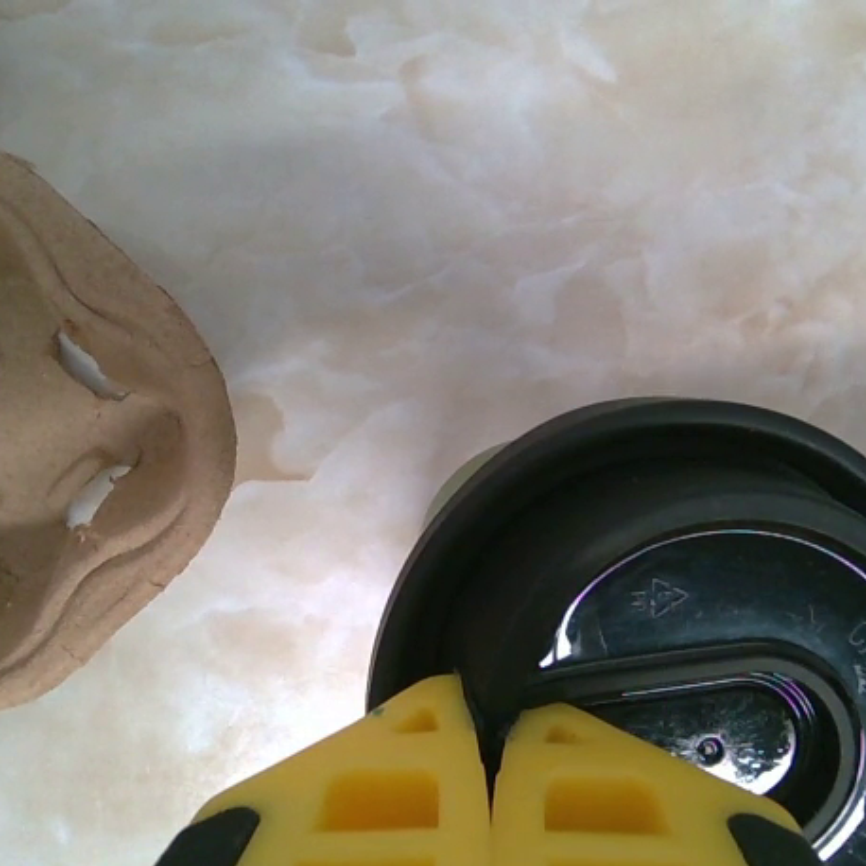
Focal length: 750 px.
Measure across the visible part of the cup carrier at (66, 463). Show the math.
True span ≈ 9.6 cm
Edges: (66, 203), (66, 677)
Apparent span = 677 - 203 = 474 px
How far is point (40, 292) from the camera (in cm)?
15.1
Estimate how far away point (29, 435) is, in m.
0.19
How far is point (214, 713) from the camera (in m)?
0.20
